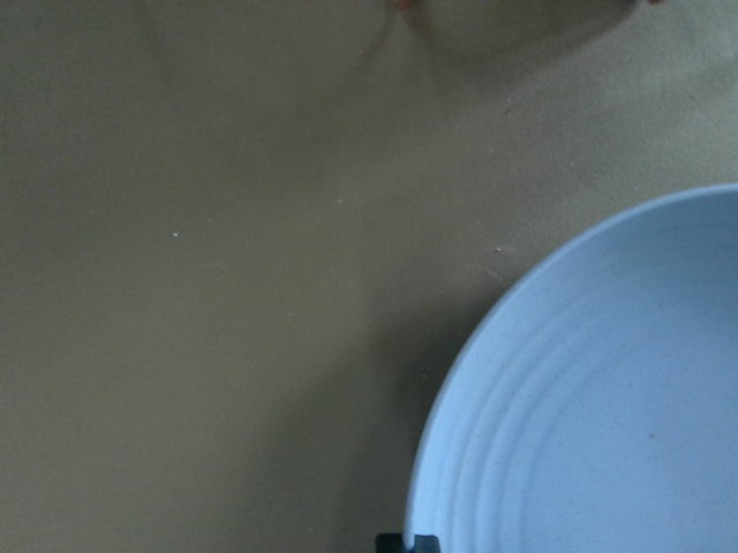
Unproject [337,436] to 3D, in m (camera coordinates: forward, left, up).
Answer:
(0.172, 0.010, -0.050)

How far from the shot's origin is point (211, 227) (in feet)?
0.552

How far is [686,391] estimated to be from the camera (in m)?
0.183

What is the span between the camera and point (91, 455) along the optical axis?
0.163m

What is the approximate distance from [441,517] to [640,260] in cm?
10.2

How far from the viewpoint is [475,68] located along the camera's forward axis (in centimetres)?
18.0

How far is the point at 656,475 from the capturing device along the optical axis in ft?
0.597

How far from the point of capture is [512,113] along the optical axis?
18.1 centimetres

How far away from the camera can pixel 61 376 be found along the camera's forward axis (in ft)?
0.531

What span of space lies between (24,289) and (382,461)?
4.81 inches

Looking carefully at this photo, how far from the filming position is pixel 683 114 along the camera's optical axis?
0.189 meters

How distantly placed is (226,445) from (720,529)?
0.556ft

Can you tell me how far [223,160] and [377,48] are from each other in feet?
0.204

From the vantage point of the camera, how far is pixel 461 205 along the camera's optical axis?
178 mm

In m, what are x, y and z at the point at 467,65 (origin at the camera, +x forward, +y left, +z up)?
(0.179, -0.033, 0.072)

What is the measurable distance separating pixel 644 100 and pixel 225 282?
156 millimetres

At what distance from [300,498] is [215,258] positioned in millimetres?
81

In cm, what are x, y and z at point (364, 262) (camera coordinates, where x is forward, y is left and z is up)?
(17.4, 0.1, 0.6)
